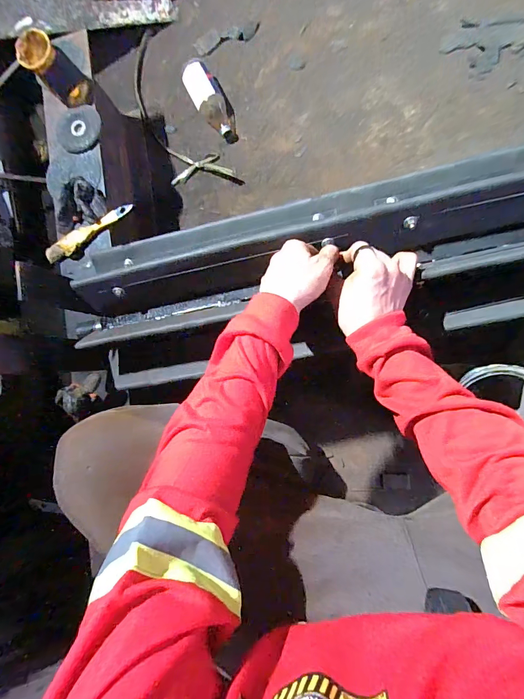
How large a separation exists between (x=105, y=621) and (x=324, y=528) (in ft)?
0.72

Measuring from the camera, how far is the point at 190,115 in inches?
32.46

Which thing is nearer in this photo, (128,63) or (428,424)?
(428,424)

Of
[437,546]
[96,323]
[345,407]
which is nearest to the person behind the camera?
[437,546]

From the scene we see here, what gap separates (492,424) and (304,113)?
770 millimetres

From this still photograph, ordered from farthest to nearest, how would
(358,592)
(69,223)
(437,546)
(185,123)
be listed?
(185,123)
(69,223)
(437,546)
(358,592)

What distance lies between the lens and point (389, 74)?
2.468 feet

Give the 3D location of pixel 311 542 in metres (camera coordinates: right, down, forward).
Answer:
(0.049, 0.191, 0.348)

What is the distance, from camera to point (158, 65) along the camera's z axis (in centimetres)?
84.2

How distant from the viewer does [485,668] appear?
0.740ft

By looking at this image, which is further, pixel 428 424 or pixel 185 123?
pixel 185 123

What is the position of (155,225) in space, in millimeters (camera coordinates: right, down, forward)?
(-240, -281, 796)

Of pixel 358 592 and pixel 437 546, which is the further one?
pixel 437 546

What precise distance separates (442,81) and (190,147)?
559 millimetres

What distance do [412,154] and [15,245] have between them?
91.2 cm

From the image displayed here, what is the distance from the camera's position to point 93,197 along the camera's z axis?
585mm

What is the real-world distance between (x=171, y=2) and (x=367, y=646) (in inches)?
47.92

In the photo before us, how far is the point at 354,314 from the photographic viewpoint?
14.80 inches

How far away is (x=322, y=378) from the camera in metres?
0.73

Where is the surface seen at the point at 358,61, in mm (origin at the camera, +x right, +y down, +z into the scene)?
(209, -625, 765)

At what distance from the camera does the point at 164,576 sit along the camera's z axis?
23.1cm

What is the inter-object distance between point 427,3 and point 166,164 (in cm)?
65.6

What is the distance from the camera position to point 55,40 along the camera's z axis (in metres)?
0.60
